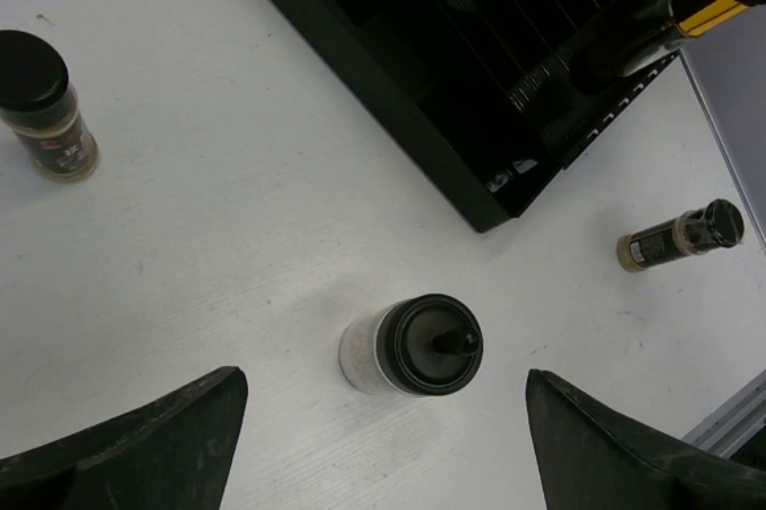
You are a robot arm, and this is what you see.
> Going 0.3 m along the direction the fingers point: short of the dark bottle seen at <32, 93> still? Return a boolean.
False
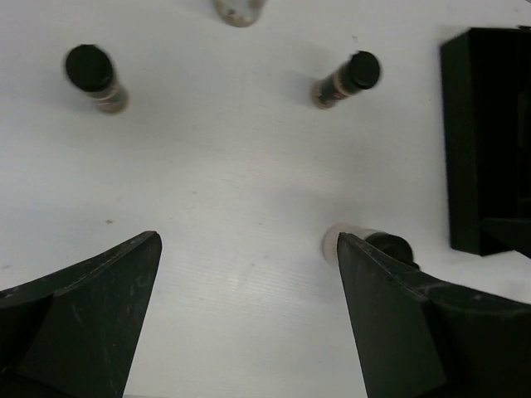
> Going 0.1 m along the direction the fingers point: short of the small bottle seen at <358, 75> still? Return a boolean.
True
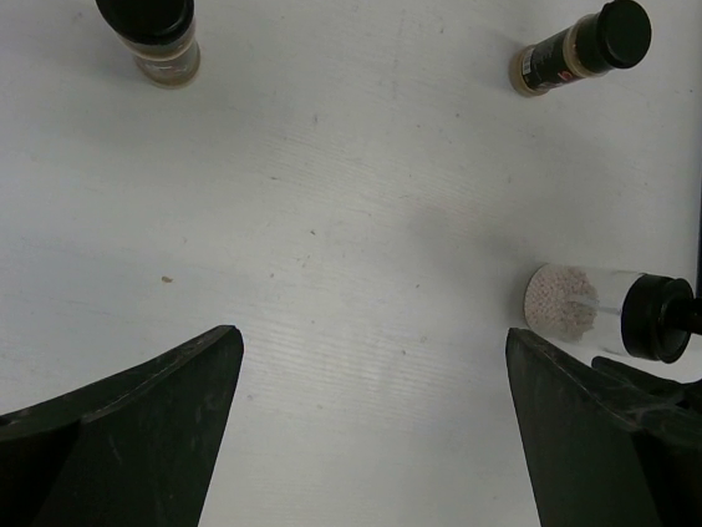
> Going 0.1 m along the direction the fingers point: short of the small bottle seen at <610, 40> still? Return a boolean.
True
